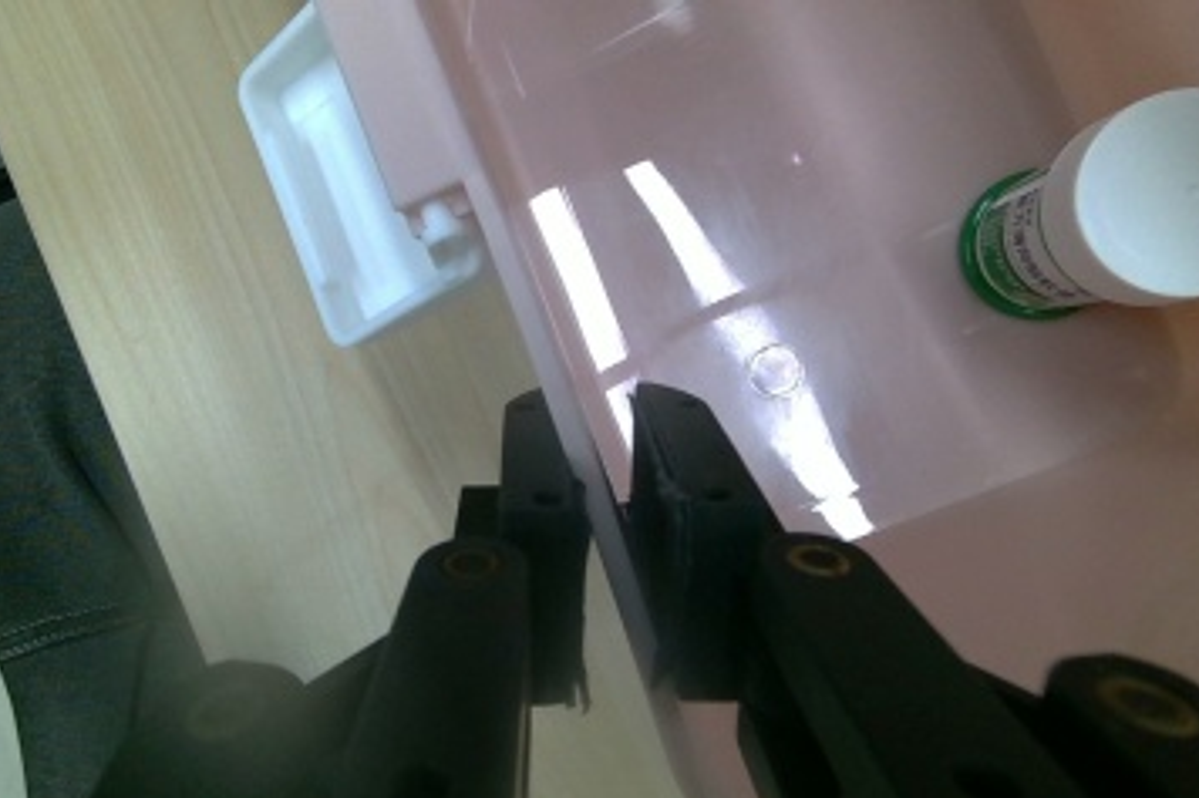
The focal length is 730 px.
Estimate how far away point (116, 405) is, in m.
0.223
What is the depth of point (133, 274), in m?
0.223
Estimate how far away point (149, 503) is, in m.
0.222
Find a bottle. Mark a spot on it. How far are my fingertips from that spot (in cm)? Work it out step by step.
Where the fingertips would meet: pixel (592, 445), depth ≈ 11.2 cm
Bottle: pixel (1116, 227), depth ≈ 14.0 cm
Ahead = object depth − fingertip depth = 14.0 − 11.2 = 2.8 cm
Right of the fingertips ≈ 10.3 cm
Down from the fingertips ≈ -4.0 cm
Straight-line distance = √(ahead² + right² + down²) = √(2.8² + 10.3² + (-4.0)²) = 11.4 cm
